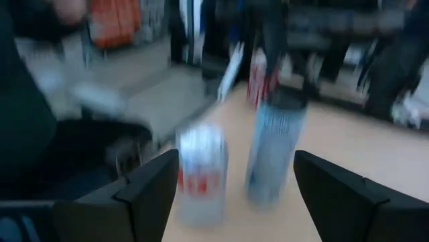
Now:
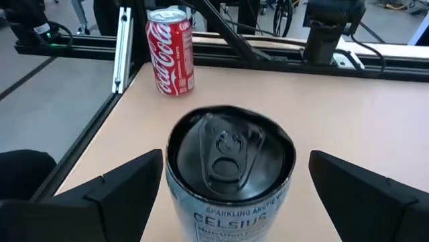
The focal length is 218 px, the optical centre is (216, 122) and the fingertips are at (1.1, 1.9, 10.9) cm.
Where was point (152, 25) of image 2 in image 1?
[256, 62]
